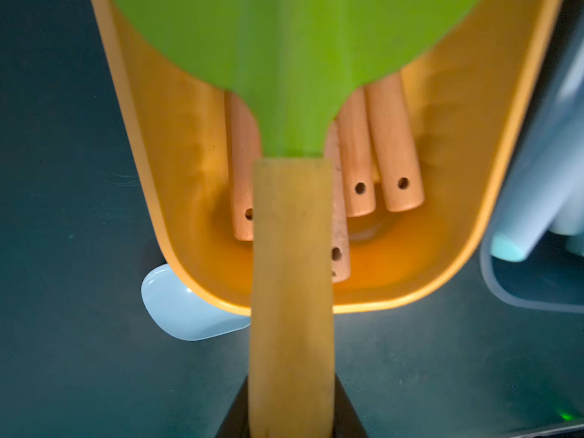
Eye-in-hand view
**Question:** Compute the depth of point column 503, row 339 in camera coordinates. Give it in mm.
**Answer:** roughly 256 mm

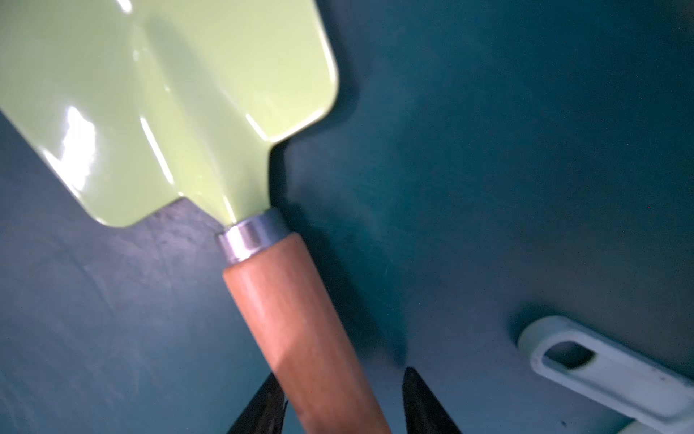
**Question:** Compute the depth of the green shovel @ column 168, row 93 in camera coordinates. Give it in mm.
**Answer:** roughly 59 mm

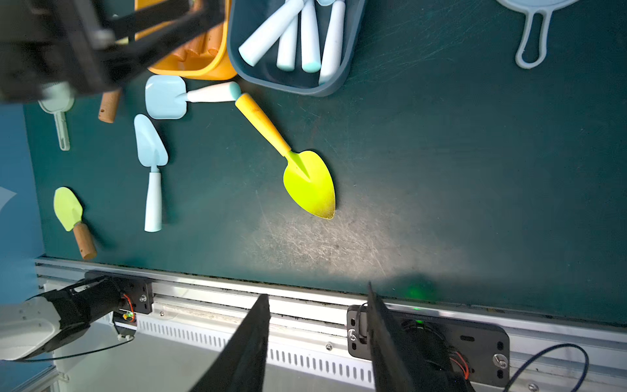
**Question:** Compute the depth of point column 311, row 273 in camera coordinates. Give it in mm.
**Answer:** roughly 348 mm

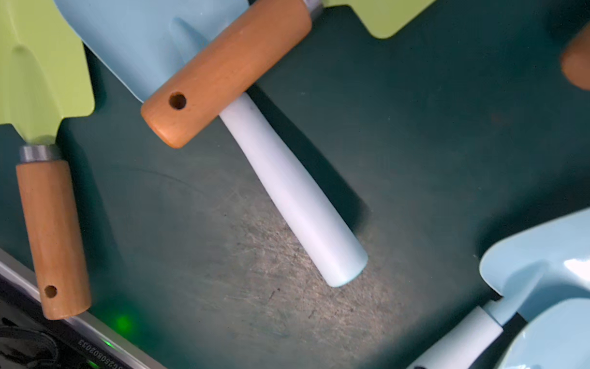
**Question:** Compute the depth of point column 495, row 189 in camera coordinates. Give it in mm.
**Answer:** roughly 168 mm

